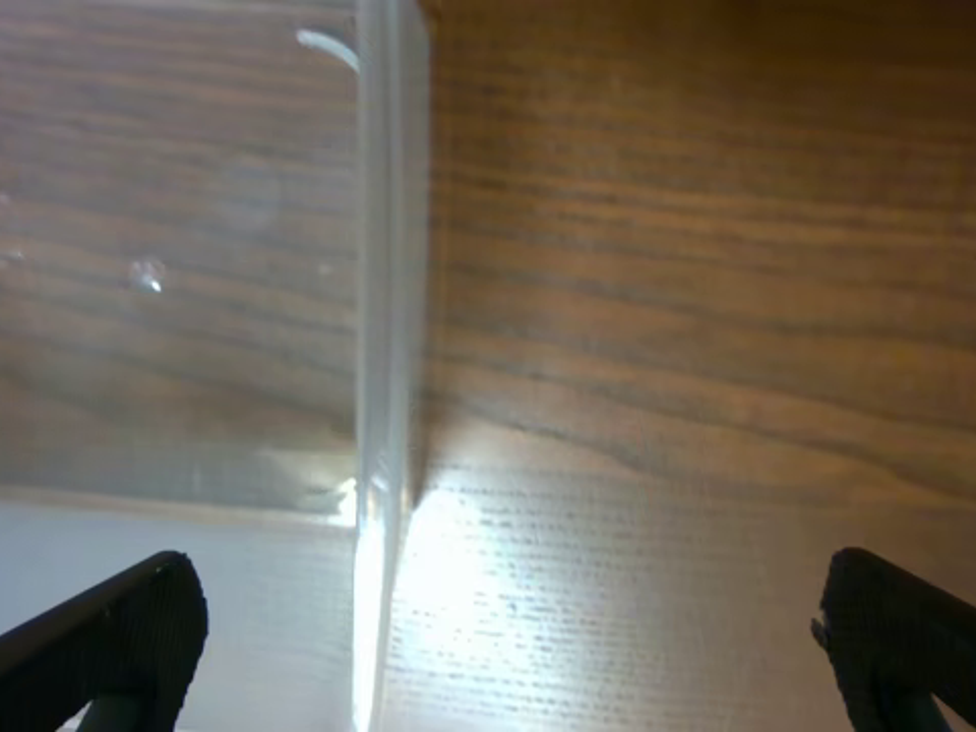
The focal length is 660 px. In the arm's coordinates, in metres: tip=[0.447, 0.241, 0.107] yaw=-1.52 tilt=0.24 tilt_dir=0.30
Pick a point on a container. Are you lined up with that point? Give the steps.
Container: at (143, 161)
Where the gripper would land: (524, 402)
Offset right in the picture ≈ -0.117 m
Offset up in the picture ≈ 0.074 m
Picture right, in the arm's axes = (cos(yaw), sin(yaw)) = (cos(-1.52), sin(-1.52)) = (0.051, -0.999)
Picture up, in the arm's axes = (-sin(yaw), cos(yaw)) = (0.999, 0.051)
Move = offset right × picture right + offset up × picture up = -0.117 × (0.051, -0.999) + 0.074 × (0.999, 0.051) = (0.068, 0.121) m
Target = tip + move = (0.447, 0.241) + (0.068, 0.121) = (0.515, 0.362) m
Length of the move = √(0.068² + 0.121²) = 0.139 m
Lined up (within 0.02 m)? 0.139 ≥ 0.02, so no
